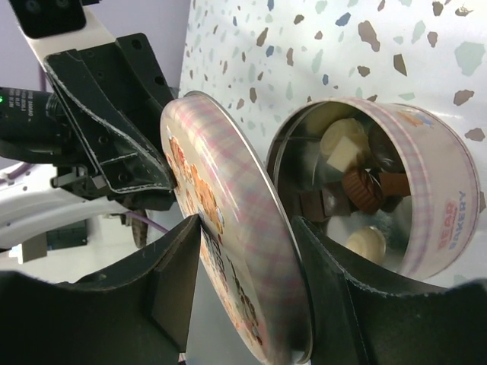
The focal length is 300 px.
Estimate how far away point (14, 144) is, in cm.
25.5
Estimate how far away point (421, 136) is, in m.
0.16
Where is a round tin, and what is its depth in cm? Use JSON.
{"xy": [444, 207], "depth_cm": 15.7}
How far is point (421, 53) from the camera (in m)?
0.20
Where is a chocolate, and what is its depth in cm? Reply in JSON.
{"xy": [386, 156], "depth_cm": 19.7}
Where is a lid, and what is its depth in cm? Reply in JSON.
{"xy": [249, 249], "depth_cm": 10.1}
